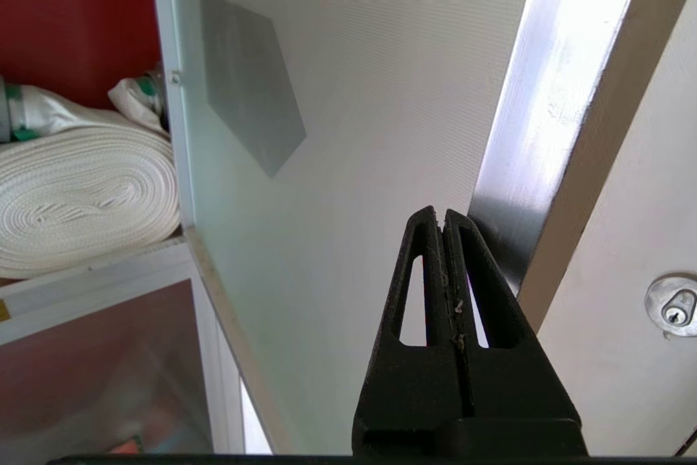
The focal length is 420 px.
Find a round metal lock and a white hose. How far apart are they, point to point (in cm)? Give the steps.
Round metal lock: at (683, 302), depth ≈ 31.5 cm
White hose: at (83, 181), depth ≈ 57.0 cm
Difference in the image plane ≈ 66.7 cm
Depth difference = 57.0 − 31.5 = 25.5 cm
Total distance = √(difference in the image plane² + depth difference²) = √(66.7² + 25.5²) = 71.4 cm
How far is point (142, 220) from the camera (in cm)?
64.5
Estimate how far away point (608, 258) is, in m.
0.343
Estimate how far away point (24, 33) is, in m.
0.547
